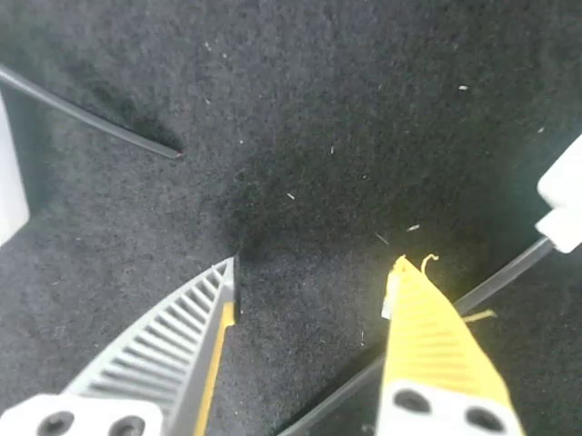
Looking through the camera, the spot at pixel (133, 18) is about eleven centimetres away.
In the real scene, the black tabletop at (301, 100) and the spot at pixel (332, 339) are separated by eight centimetres, point to point.
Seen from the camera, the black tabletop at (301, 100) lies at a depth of eleven centimetres.
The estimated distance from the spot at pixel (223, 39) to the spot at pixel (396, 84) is five centimetres.
